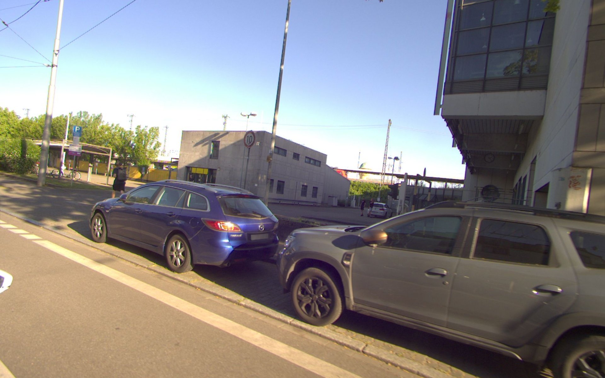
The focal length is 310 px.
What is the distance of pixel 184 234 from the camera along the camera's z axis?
522 cm

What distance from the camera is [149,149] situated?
146ft

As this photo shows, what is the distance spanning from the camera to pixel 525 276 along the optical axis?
9.29 ft

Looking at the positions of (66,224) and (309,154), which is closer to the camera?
(66,224)

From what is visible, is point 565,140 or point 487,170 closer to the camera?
point 565,140

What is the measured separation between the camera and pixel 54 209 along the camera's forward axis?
34.2 ft

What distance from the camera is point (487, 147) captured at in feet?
66.2

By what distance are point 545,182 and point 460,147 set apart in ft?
37.8

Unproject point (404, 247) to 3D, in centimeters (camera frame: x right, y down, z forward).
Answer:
(111, 53, 343)

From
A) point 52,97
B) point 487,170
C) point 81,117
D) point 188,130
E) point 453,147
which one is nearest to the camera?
point 52,97

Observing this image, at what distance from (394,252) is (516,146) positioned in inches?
810

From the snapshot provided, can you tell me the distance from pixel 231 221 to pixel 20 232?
5397 millimetres

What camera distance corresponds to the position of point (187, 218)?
5120 millimetres

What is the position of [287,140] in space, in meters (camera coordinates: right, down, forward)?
(-1.75, -5.84, 33.39)

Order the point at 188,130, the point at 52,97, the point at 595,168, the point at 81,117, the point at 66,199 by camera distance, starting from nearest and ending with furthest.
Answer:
the point at 595,168 → the point at 66,199 → the point at 52,97 → the point at 188,130 → the point at 81,117

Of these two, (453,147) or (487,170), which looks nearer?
(453,147)

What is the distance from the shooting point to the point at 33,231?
7185 millimetres

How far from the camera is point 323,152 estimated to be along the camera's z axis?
41.3m

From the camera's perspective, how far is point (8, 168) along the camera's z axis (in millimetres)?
22185

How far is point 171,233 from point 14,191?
14.0 m

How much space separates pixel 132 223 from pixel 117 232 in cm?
67

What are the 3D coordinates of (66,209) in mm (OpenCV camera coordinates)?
(-8004, 405, 10499)

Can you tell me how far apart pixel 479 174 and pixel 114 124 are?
175 feet
